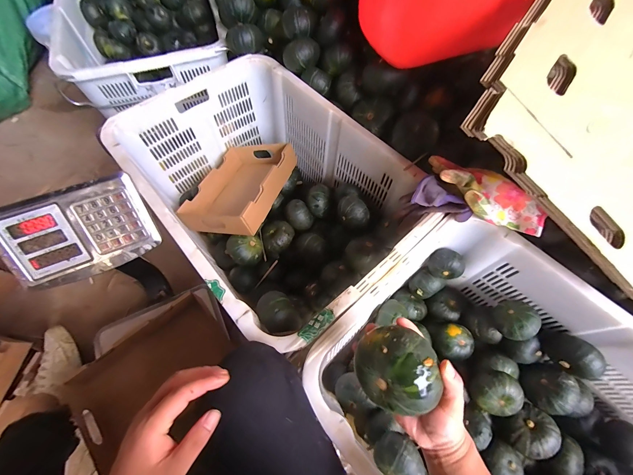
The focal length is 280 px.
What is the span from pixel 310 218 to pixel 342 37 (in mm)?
441

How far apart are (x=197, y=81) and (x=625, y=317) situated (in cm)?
98.8

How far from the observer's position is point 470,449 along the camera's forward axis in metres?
0.294

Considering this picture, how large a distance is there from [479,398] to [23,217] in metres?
0.889

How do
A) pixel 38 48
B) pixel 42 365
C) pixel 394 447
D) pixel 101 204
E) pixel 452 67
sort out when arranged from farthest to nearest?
pixel 38 48, pixel 42 365, pixel 452 67, pixel 101 204, pixel 394 447

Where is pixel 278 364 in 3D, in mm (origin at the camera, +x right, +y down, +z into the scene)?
(-50, 169, 366)

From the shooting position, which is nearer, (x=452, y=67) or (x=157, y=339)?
(x=452, y=67)

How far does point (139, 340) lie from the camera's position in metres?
0.655

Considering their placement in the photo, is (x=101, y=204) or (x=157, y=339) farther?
(x=157, y=339)

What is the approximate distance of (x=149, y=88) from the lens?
0.789 meters

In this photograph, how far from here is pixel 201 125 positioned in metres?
0.779

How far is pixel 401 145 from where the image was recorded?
22.94 inches

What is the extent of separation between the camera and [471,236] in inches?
22.30

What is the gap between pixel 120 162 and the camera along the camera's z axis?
1.855 feet

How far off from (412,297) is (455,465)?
42.5 cm

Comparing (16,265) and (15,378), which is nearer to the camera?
(16,265)

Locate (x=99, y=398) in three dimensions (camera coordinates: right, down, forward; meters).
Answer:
(-0.499, 0.372, 0.635)

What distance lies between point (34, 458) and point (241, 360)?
45.2 centimetres

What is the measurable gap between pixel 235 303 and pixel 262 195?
0.320 m

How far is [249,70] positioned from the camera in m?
0.760

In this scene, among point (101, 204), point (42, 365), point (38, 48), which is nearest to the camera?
point (101, 204)

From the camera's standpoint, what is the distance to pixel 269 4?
0.744 meters

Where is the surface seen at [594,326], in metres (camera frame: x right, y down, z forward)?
(0.485, 0.156, 0.480)
